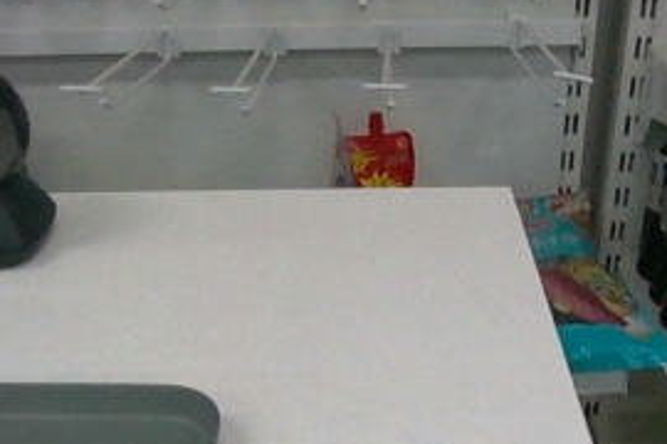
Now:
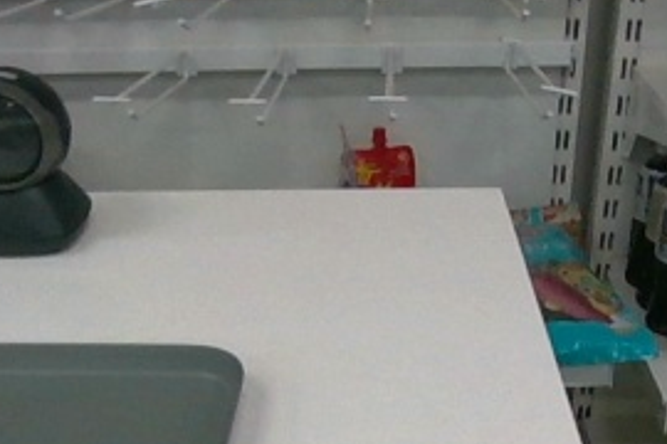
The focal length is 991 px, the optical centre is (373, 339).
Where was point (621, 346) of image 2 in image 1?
[636, 352]
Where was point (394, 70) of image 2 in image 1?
[391, 50]
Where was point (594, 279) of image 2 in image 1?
[605, 276]
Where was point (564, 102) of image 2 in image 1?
[574, 86]
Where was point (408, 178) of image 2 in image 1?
[407, 167]
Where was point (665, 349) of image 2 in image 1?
out of view
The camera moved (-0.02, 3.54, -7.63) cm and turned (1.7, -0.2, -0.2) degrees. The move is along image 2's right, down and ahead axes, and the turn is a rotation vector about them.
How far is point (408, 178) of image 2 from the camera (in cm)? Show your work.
Same point in image 1: (407, 167)
Lens distortion: small
Corrected for the turn = (407, 167) rotated by (-1.7, 0.2, 0.2) degrees = (411, 197)
Shift in y = 197 - 178 = 19 px
Pixels from centre = 197 - 339 = -142 px
Depth = (focal length × move down - pixels from centre × move ahead) / shift = (991 × 3.54 - (-142) × (-7.63)) / 19 = (3508.14 - 1083.46) / 19 = 2424.68 / 19 = 127.6 cm
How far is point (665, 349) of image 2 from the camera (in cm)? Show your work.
Same point in image 1: out of view, so can't triangulate
Estimated depth ≈ 117.6 cm
